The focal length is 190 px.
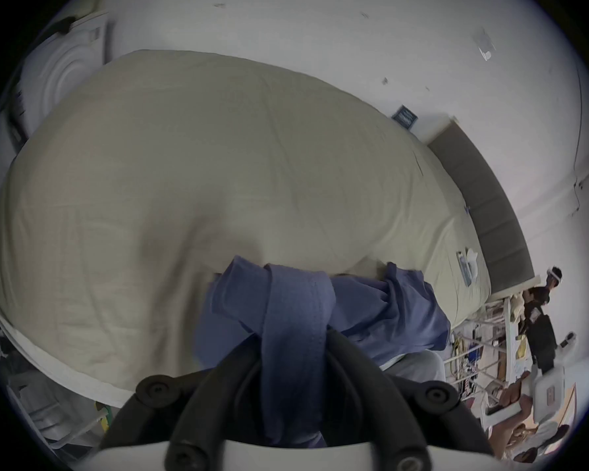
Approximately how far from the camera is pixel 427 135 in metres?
1.03

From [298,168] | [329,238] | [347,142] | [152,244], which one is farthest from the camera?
[347,142]

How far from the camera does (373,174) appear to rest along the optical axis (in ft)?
1.48

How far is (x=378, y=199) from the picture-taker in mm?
413

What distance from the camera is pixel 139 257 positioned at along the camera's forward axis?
0.579 feet

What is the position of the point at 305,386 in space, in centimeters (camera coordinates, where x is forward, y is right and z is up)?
(6.7, 0.4, -6.9)

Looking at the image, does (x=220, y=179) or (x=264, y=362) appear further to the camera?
(x=220, y=179)

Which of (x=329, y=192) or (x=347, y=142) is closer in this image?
(x=329, y=192)

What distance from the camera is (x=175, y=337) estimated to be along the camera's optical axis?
0.16 m

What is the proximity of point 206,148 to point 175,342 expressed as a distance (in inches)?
11.57

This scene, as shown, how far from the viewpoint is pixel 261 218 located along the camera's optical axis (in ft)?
0.87

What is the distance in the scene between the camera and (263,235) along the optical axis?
0.26 meters

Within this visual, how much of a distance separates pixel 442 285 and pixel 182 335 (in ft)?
1.96

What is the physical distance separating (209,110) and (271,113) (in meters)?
0.15

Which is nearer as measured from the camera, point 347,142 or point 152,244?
point 152,244

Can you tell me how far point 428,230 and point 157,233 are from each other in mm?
646

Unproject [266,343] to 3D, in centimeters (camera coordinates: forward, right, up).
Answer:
(7.4, -1.3, -4.9)

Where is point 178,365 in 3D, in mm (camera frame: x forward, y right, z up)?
(147, -129, -142)

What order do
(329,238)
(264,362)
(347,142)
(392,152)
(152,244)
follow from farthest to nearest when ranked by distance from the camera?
(392,152), (347,142), (329,238), (152,244), (264,362)

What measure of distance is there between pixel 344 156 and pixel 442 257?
0.43m

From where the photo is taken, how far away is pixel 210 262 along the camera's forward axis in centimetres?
21.3

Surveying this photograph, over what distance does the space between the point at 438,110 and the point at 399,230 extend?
1231 millimetres

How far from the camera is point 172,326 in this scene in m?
0.16
